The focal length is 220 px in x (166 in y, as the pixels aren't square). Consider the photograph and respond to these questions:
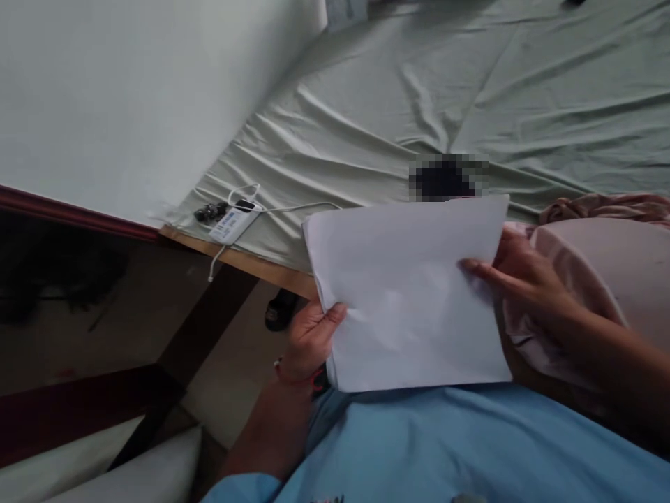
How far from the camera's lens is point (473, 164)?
1.268ft

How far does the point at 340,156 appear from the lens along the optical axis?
1.711ft

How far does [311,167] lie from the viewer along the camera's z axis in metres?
0.545

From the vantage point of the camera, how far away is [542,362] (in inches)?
9.56

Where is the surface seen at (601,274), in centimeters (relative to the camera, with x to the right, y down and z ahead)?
(30.8, 3.5, 22.6)

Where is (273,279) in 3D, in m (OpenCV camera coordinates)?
(-0.129, 0.078, 0.469)

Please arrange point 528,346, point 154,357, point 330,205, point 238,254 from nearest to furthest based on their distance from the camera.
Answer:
point 528,346 → point 330,205 → point 238,254 → point 154,357

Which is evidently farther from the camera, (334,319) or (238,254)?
(238,254)

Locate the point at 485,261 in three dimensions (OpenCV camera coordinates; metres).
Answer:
(0.175, 0.015, 0.239)

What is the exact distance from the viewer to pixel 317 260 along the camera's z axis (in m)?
0.226

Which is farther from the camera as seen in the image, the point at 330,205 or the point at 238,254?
the point at 238,254

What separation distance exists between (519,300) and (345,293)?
192mm

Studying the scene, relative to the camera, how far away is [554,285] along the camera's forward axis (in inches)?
8.13

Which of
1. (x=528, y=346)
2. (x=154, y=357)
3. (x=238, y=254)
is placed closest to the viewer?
(x=528, y=346)

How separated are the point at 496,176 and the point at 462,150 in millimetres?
103

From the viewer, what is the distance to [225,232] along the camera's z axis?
550 millimetres

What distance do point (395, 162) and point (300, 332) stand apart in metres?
0.454

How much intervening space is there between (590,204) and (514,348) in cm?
27.4

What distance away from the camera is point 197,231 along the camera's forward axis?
2.130 feet

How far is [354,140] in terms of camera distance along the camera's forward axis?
530 mm

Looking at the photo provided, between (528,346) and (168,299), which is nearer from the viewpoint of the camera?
(528,346)

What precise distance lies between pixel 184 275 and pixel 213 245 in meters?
1.079

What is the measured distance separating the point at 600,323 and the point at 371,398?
0.296 meters
